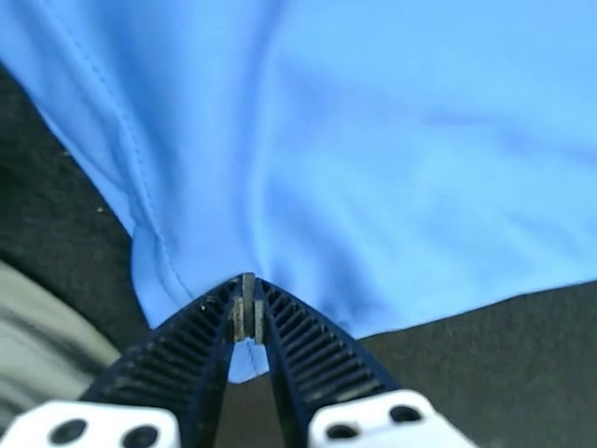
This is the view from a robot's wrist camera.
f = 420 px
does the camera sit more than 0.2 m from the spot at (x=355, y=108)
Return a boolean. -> False
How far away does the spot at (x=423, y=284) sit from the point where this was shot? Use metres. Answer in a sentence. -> From the lens, the spot at (x=423, y=284) is about 0.142 m away.
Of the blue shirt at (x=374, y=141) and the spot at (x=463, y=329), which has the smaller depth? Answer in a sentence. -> Looking at the blue shirt at (x=374, y=141) and the spot at (x=463, y=329), what sits nearer the lens is the blue shirt at (x=374, y=141).
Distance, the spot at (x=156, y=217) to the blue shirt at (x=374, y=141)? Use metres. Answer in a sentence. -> The 3D distance between the spot at (x=156, y=217) and the blue shirt at (x=374, y=141) comes to 0.068 m.
